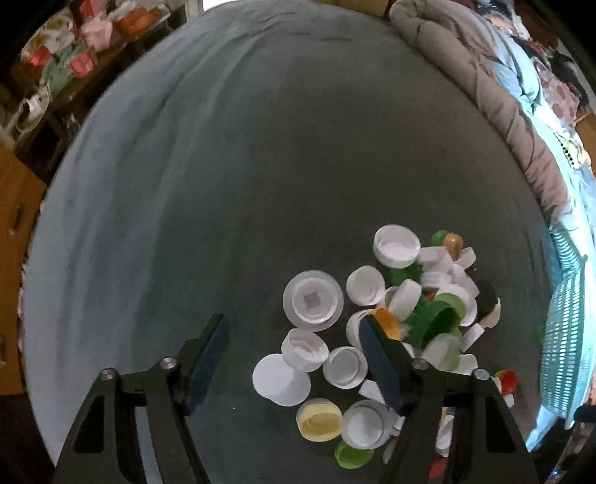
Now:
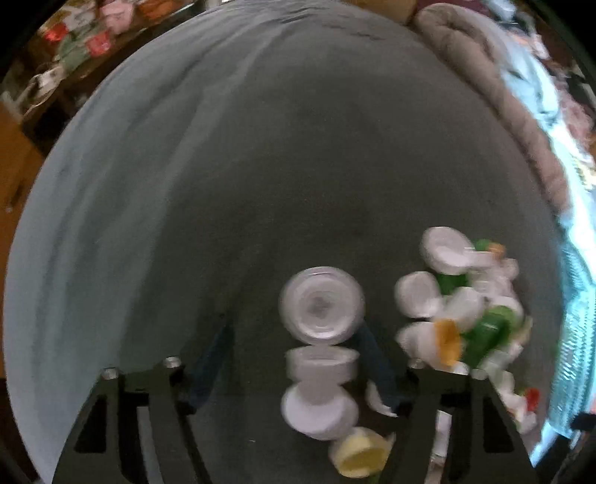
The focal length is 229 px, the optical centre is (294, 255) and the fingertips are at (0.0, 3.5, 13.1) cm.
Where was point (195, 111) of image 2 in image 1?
[175, 142]
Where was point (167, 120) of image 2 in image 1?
[153, 152]
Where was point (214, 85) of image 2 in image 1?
[190, 114]
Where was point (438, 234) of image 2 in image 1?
[388, 232]
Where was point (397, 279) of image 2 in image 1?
[351, 273]
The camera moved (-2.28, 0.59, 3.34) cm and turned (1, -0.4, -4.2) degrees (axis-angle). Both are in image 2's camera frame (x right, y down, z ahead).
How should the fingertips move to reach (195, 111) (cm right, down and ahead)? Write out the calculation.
Match in image 1: (175, 142)
Lens distortion: too large to triangulate
Estimated depth: about 15.0 cm
Right of the camera: about -8.3 cm
Down from the camera: about -12.0 cm
Offset = (right, down, depth) - fingertips = (-8.3, -12.0, 15.0) - (0.0, 3.5, 13.1) = (-8.3, -15.5, 1.9) cm
Between the fingers? no
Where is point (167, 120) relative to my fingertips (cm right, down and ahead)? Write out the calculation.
Match in image 1: (153, 152)
Lens distortion: too large to triangulate
Estimated depth: about 14.4 cm
Right of the camera: about -10.6 cm
Down from the camera: about -11.2 cm
Offset = (right, down, depth) - fingertips = (-10.6, -11.2, 14.4) - (0.0, 3.5, 13.1) = (-10.6, -14.7, 1.3) cm
Between the fingers? no
